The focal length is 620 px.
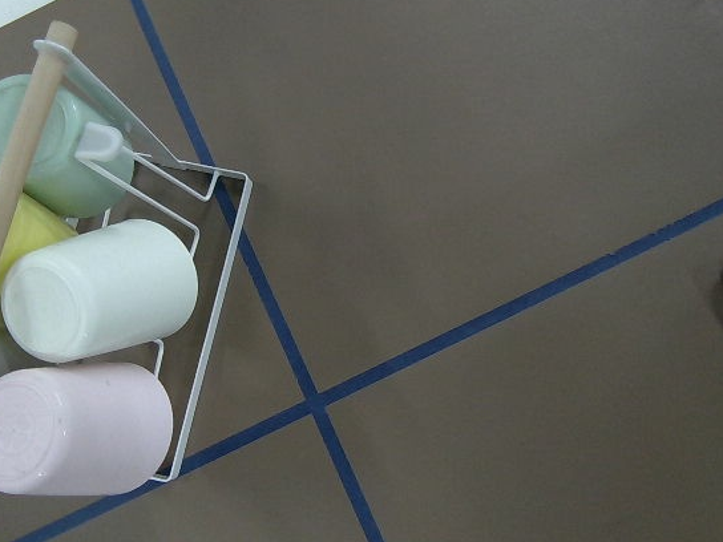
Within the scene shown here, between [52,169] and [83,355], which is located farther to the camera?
[52,169]

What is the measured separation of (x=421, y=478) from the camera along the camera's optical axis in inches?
16.55

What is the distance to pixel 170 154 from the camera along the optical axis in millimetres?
448

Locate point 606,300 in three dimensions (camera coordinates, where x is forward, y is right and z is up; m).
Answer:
(0.434, 0.170, -0.021)

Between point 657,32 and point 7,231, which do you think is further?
point 657,32

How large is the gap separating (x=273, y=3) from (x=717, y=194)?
0.366m

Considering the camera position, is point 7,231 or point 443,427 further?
point 443,427

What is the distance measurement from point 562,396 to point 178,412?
26.9 cm

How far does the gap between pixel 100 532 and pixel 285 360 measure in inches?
6.92

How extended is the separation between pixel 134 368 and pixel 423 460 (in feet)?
0.655

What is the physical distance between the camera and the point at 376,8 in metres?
0.491

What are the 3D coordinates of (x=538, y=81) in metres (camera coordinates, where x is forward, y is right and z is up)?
(0.469, 0.133, 0.143)

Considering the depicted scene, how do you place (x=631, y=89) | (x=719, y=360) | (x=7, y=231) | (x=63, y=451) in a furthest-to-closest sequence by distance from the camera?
(x=631, y=89) > (x=719, y=360) > (x=7, y=231) > (x=63, y=451)

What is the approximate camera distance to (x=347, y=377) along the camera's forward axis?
0.437 meters

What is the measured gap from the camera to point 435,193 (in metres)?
0.458

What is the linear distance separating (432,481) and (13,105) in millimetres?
340

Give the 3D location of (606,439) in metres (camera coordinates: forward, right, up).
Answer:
(0.417, 0.163, -0.112)

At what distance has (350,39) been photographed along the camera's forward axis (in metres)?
0.487

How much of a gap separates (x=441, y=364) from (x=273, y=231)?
0.157 m

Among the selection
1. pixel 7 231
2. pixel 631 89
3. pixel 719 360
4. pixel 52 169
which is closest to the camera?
pixel 7 231

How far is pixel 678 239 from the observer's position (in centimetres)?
43.9

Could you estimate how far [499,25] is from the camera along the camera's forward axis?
48.0cm

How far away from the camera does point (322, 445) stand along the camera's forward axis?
16.91 inches
